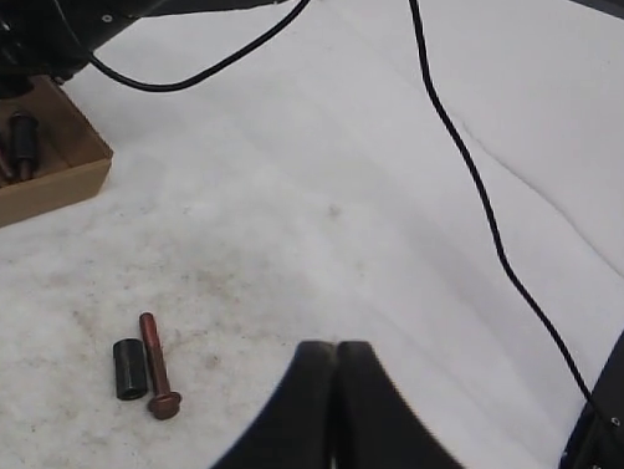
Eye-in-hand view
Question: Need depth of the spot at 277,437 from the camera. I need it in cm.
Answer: 8 centimetres

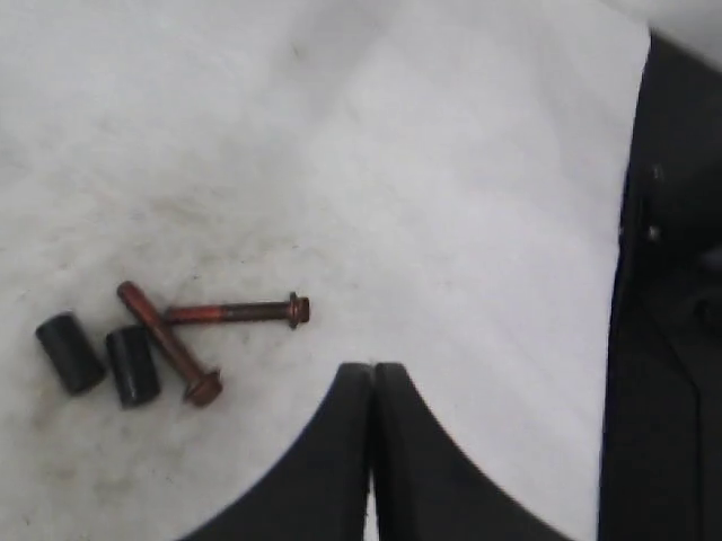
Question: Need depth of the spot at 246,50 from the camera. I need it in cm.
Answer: 40 centimetres

